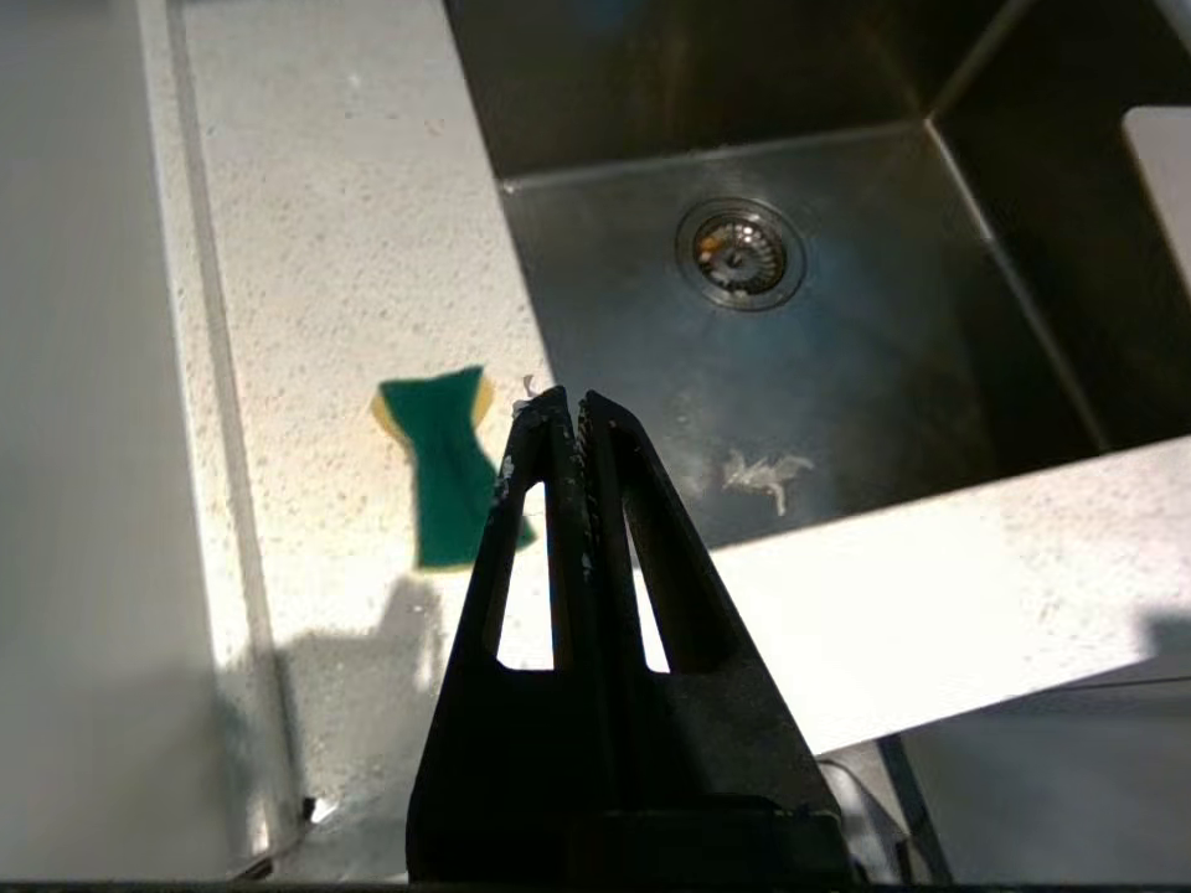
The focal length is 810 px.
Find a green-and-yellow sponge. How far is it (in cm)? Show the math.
Position in the image: (448, 476)
Edge pixels: (428, 377), (464, 574)
Size in the image = sqrt((464 - 428)^2 + (574 - 377)^2) = 200 px
Actual size ≈ 9.5 cm
Distance from the camera = focal length * actual size / size in the image = 810 * 9.5 / 200 = 38.5 cm
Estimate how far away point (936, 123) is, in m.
0.752
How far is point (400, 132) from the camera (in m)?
0.439
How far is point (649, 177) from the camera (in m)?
0.735
